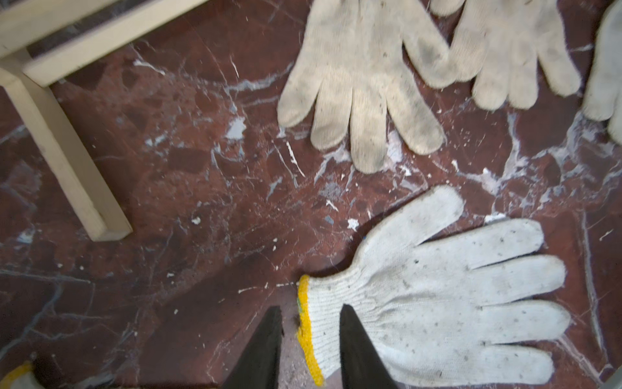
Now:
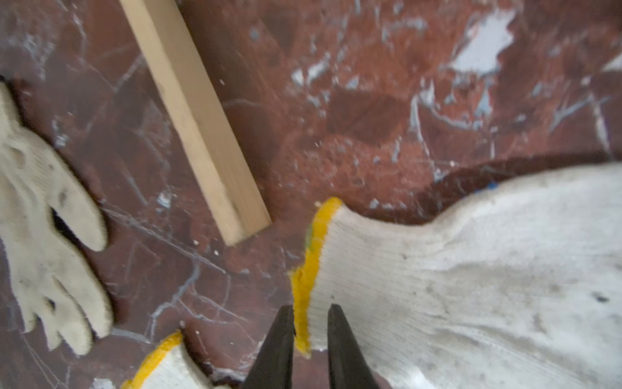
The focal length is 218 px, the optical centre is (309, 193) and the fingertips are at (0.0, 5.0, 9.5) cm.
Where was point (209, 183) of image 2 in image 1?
[79, 202]
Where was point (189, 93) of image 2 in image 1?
[67, 151]
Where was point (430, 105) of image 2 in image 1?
[219, 153]
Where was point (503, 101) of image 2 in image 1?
[248, 149]
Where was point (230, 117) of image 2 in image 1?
[99, 166]
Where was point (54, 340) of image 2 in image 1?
out of view
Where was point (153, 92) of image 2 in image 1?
[26, 154]
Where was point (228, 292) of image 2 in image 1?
[92, 299]
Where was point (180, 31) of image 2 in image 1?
[59, 116]
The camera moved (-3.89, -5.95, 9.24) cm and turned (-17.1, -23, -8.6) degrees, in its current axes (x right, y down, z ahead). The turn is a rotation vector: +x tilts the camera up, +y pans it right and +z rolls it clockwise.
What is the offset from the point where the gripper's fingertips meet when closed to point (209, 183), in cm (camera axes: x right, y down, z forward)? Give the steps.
Match in image 1: (79, 202)
Lens distortion: small
Corrected for the turn = (79, 202) rotated by (17.1, 23, 8.6) degrees = (213, 119)
Shift in y = 119 - 183 = -64 px
Pixels from centre = 119 - 193 = -74 px
Depth = (focal length * move down - pixels from centre * move ahead) / shift = (218 * (-5.95) - (-74) * 9.24) / (-64) = (-1297.1 - (-683.76)) / (-64) = -613.34 / (-64) = 9.6 cm
Right of the camera = (x - centre x) * depth / focal length = (209 - 309) * 9.6 / 218 = -4.4 cm
Down from the camera = (y - centre y) * depth / focal length = (183 - 193) * 9.6 / 218 = -0.4 cm
From the fingertips = (right, down, depth) - fingertips = (-4.4, -0.4, 9.6) - (0.0, 5.0, 9.5) = (-4.4, -5.4, 0.1) cm
Is that point where the fingertips would close? no
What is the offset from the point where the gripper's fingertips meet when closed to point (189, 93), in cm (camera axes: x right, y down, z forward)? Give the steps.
Match in image 1: (67, 151)
Lens distortion: small, but non-square pixels can throw off triangulation
Depth ~ 9.7 cm
Right of the camera ~ -5.4 cm
Down from the camera ~ -4.2 cm
From the fingertips = (right, down, depth) - fingertips = (-5.4, -4.2, 9.7) - (0.0, 5.0, 9.5) = (-5.4, -9.2, 0.2) cm
Is that point where the fingertips would close? no
